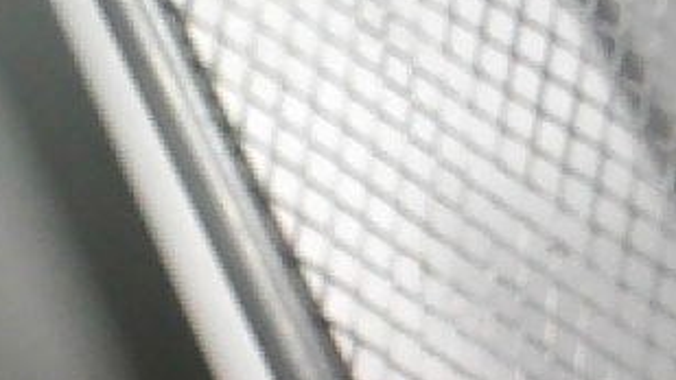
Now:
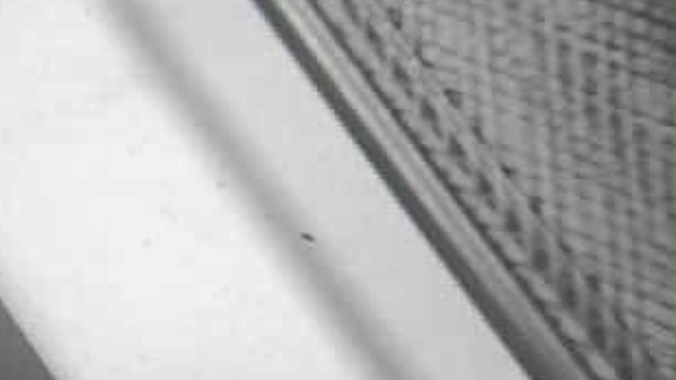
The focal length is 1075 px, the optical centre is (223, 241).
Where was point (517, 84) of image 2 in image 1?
out of view
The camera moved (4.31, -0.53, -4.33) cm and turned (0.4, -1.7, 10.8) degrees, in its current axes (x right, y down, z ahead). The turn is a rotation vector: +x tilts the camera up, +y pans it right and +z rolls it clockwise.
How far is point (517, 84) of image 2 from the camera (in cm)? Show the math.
In image 1: out of view, so can't triangulate
Depth ~ 23.7 cm
